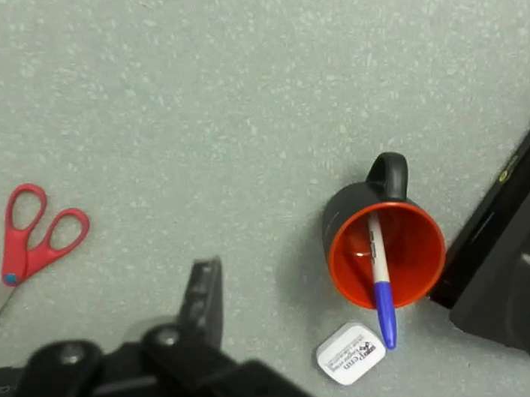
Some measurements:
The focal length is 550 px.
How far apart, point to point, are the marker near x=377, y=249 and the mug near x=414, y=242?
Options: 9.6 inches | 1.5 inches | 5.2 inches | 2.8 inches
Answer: 1.5 inches
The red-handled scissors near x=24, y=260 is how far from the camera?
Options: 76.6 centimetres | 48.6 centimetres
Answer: 48.6 centimetres
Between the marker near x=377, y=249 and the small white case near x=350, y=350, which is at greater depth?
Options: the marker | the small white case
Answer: the small white case
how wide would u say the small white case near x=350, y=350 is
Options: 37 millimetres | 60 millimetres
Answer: 60 millimetres
